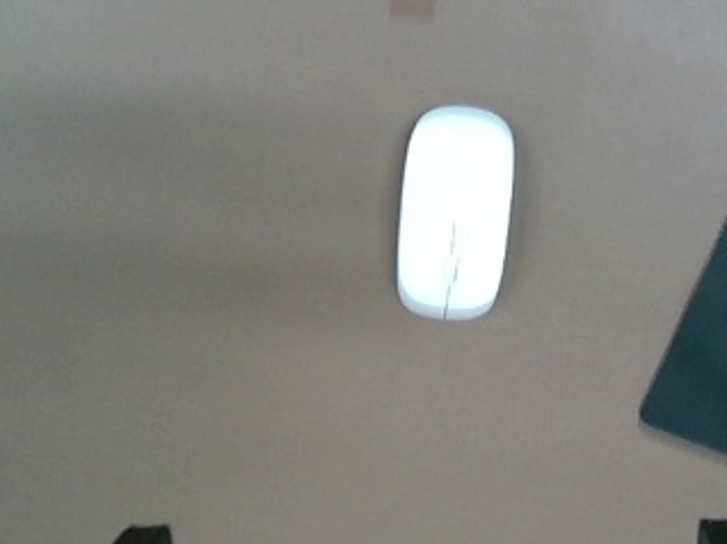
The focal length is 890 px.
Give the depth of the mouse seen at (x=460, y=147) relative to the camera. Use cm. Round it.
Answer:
48 centimeters
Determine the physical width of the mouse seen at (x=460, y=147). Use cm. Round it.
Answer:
6 centimeters
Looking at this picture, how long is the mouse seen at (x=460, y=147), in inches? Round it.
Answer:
5 inches
